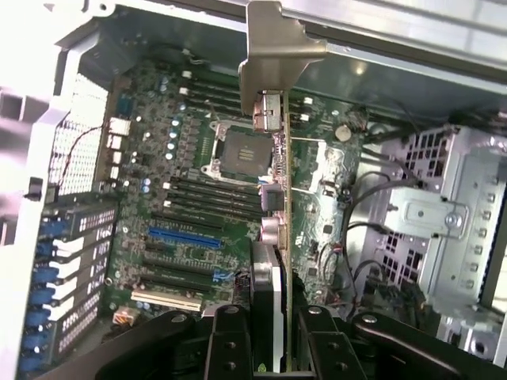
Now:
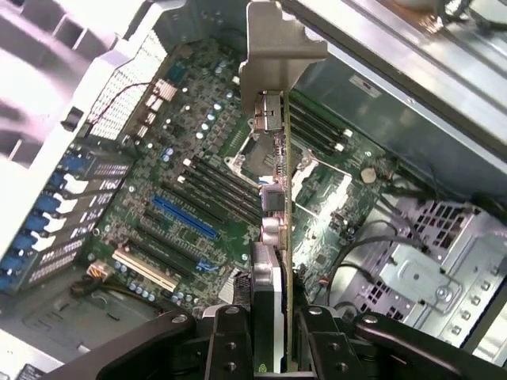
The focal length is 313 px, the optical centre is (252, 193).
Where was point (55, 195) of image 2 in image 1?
[50, 264]
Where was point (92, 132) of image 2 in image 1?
[62, 193]
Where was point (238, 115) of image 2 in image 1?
[198, 124]
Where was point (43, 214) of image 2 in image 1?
[47, 285]
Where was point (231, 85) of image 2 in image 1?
[180, 97]
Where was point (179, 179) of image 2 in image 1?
[165, 204]
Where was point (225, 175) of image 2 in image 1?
[207, 184]
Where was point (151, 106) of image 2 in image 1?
[111, 146]
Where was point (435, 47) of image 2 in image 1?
out of view
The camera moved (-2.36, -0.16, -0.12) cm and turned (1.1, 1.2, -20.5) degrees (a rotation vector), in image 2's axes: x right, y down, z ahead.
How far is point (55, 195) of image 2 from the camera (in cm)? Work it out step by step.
Match in image 1: (50, 264)
Lens distortion: small
Without the rotation = (50, 264) rotated by (-1.1, -1.2, 20.5) degrees = (27, 193)
Parallax in x = 27 - 55 = -28 px
Pixels from centre = 27 - 252 = -225 px
Depth = (focal length * move right - pixels from centre * move ahead) / parallax = (313 * (-2.36) - (-225) * (-0.12)) / (-28) = (-738.68 - 27) / (-28) = -765.68 / (-28) = 27.3 cm
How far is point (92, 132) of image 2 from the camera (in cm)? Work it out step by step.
Match in image 1: (62, 193)
Lens distortion: small
Without the rotation = (62, 193) rotated by (-1.1, -1.2, 20.5) degrees = (65, 130)
Parallax in x = 65 - 92 = -27 px
Pixels from centre = 65 - 252 = -187 px
Depth = (focal length * move right - pixels from centre * move ahead) / parallax = (313 * (-2.36) - (-187) * (-0.12)) / (-27) = (-738.68 - 22.44) / (-27) = -761.12 / (-27) = 28.2 cm
